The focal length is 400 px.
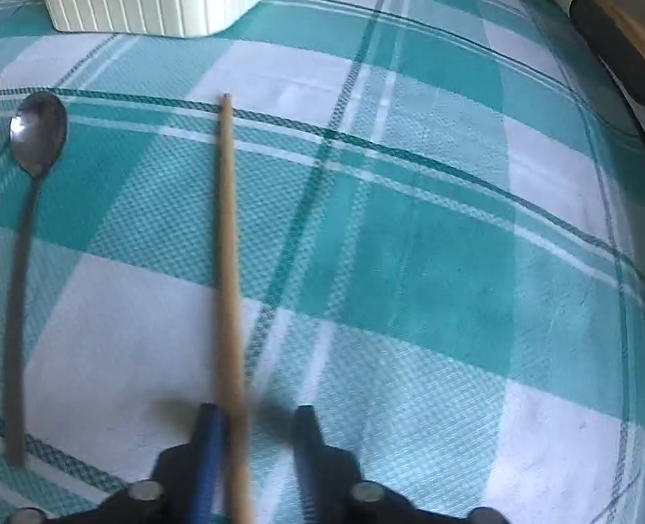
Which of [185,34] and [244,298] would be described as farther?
[185,34]

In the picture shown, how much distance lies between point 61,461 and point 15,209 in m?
0.12

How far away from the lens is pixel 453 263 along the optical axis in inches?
6.38

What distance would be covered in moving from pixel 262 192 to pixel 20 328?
114mm

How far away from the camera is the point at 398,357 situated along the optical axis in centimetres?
13.8

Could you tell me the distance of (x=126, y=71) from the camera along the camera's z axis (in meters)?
0.20

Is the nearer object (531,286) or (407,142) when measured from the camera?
(531,286)

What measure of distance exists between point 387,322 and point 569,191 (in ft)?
0.51

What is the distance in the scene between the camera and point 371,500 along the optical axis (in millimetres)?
73

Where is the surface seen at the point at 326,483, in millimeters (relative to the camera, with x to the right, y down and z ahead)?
(2, 50, 80)

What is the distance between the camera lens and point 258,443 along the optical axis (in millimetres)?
117

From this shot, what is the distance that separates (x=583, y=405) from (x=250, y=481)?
5.68 inches

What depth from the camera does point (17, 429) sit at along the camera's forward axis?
10.1 centimetres

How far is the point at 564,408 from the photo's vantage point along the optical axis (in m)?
0.14

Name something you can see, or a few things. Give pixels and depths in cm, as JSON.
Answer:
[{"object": "dark spoon", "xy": [30, 226], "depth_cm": 14.1}, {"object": "blurred chopstick", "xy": [230, 278], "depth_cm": 14.2}]

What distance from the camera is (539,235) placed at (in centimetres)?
17.9

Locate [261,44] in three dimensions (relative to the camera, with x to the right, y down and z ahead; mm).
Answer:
(-33, -140, 225)
